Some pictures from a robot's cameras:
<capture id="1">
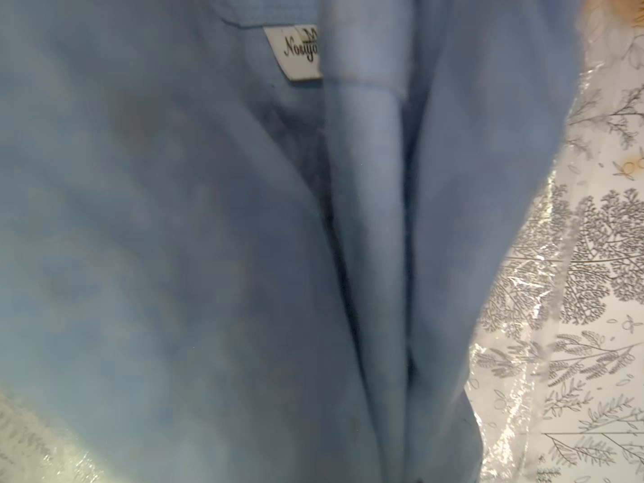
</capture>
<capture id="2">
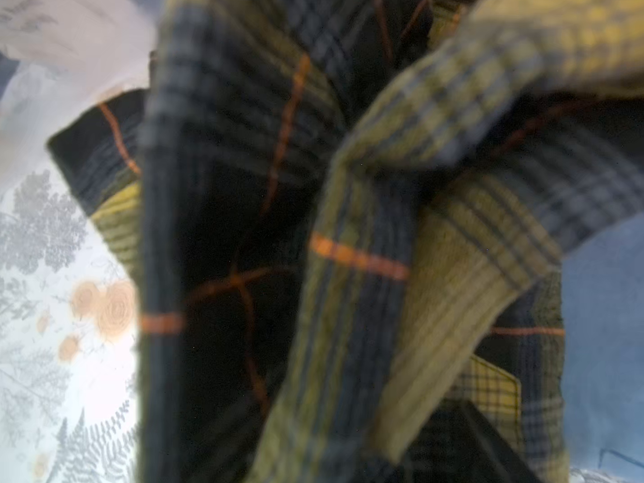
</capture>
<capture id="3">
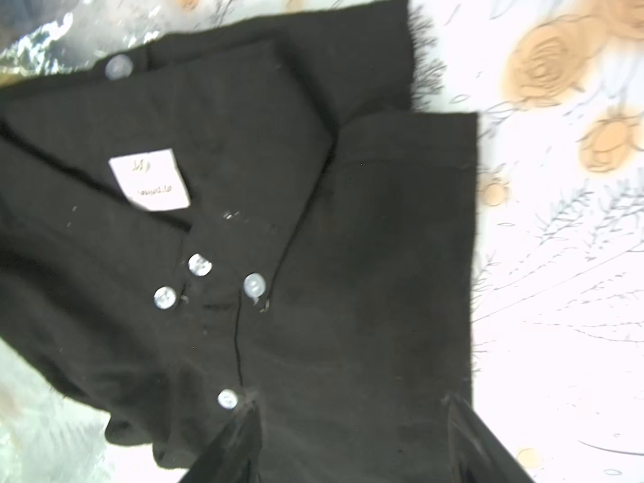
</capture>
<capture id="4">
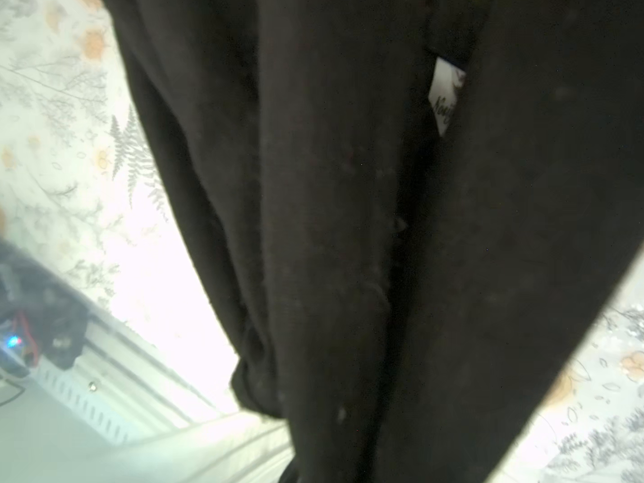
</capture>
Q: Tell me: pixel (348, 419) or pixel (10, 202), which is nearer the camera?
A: Pixel (348, 419).
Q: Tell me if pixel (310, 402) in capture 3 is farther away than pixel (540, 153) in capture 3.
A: Yep.
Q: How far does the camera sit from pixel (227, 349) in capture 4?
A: Approximately 25.9cm.
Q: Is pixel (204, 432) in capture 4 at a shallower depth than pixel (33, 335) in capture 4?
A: Yep.
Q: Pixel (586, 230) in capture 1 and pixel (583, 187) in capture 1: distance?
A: Approximately 2.6cm.
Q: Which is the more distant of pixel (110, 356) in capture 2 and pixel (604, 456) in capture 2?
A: Pixel (110, 356) in capture 2.
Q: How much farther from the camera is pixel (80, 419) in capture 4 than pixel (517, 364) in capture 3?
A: 20.1cm.
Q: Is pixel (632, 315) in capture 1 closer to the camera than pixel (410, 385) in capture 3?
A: Nope.
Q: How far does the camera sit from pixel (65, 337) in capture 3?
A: Approximately 19.6cm.
